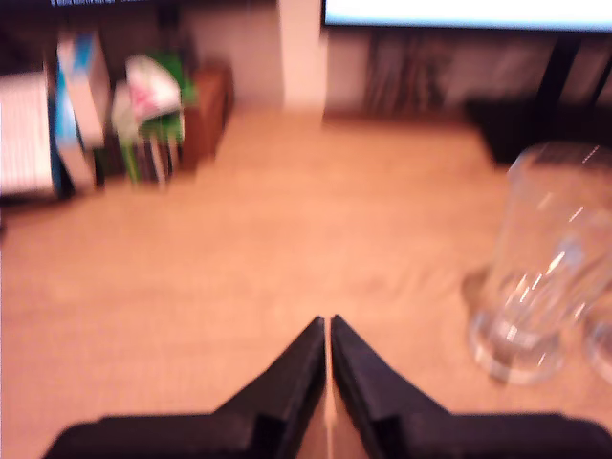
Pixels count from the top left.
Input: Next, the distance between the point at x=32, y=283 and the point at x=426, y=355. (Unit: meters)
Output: 0.25 m.
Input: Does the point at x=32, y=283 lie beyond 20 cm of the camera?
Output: Yes.
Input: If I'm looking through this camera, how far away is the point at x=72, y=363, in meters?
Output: 0.23 m.
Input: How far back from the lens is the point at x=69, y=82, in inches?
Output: 13 in.
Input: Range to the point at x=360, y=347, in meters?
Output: 0.11 m.
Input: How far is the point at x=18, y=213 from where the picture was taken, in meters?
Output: 0.34 m.
